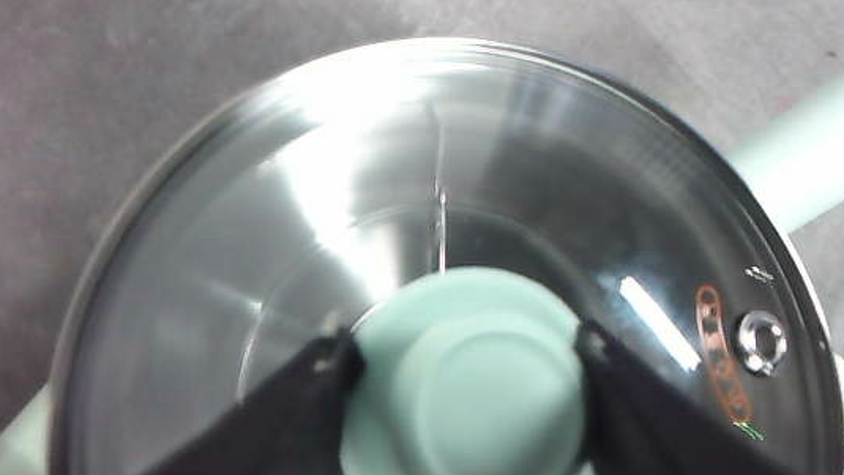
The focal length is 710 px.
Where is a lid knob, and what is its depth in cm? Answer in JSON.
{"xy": [475, 393], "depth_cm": 10.5}
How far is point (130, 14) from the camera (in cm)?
30.6
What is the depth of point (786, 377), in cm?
15.4
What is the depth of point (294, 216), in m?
0.166
